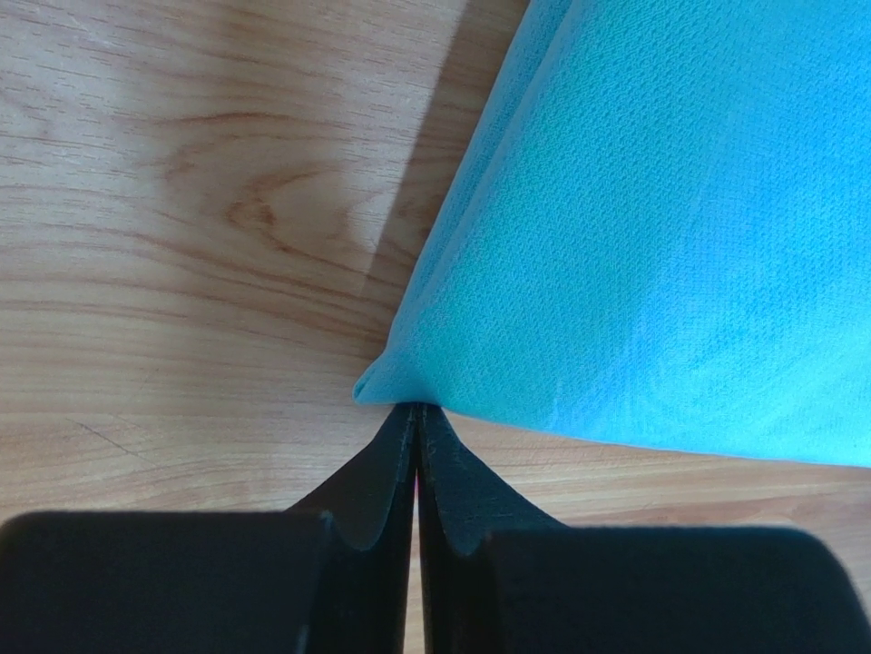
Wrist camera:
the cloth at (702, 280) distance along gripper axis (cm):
1.6
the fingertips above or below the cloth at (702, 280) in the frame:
below
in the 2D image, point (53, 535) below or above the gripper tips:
below
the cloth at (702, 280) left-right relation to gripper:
right
